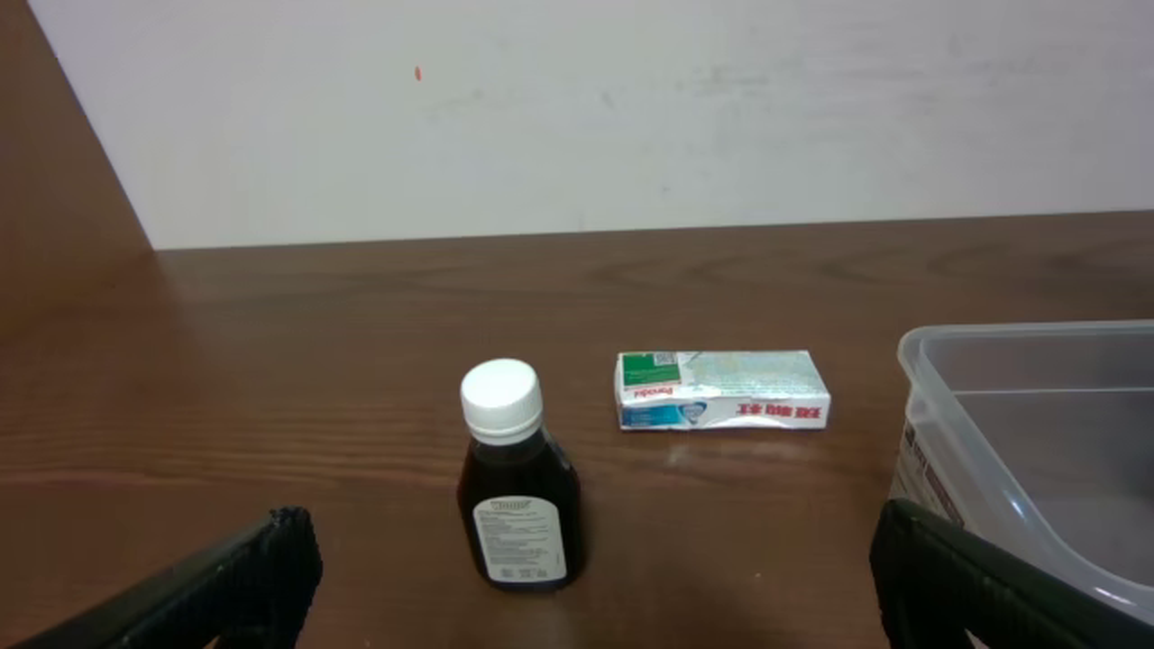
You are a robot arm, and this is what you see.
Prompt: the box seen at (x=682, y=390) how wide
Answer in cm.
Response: About 4.6 cm.

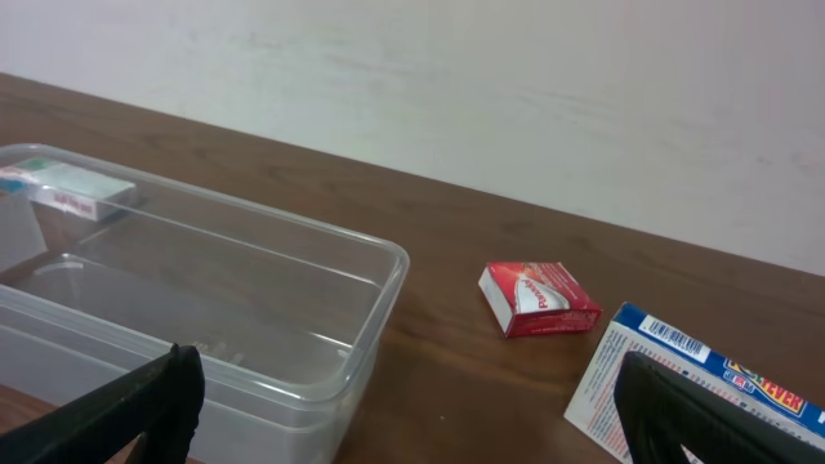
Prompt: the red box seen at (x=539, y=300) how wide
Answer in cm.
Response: About 9.0 cm.

